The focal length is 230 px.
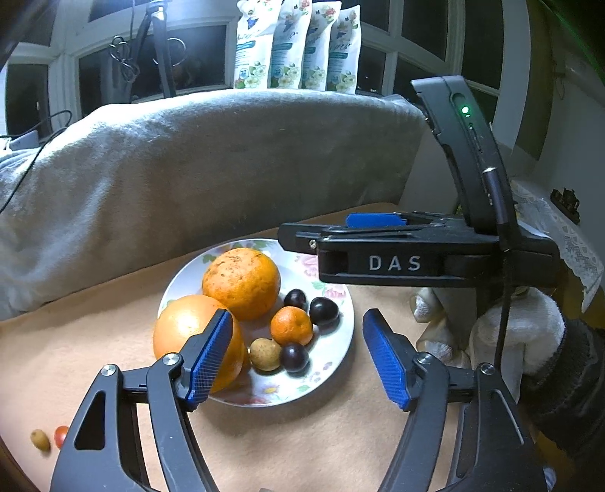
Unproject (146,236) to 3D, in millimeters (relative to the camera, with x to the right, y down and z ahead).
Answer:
(-157, -16, 204)

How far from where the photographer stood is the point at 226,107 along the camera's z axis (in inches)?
7.20

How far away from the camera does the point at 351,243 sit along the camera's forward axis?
8.9cm

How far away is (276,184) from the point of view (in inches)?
10.43

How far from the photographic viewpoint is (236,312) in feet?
0.58

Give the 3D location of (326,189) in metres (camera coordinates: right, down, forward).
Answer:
(0.039, -0.084, 0.308)

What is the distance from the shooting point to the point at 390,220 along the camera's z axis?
0.613 feet

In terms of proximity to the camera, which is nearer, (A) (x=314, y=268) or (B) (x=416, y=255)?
(B) (x=416, y=255)

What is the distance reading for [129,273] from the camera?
21.6 centimetres

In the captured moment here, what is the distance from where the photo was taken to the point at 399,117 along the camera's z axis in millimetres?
283

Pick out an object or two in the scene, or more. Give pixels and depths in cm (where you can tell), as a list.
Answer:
- soft tan cloth (303, 447): 13.0 cm
- round white plate (333, 352): 17.2 cm
- tiny tan fruit (40, 440)
- fuzzy grey blanket (212, 167): 20.9 cm
- small green light (465, 110): 6.9 cm
- big orange (242, 282): 17.9 cm

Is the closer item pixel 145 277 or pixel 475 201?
pixel 475 201

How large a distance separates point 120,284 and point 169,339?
0.551 feet

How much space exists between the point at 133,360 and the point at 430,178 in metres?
0.56

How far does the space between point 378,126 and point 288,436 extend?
36.6 centimetres

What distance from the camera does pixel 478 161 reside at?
0.240 feet

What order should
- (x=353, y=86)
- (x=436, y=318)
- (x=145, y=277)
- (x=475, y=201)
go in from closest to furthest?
1. (x=475, y=201)
2. (x=436, y=318)
3. (x=145, y=277)
4. (x=353, y=86)

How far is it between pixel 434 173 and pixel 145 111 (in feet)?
1.62
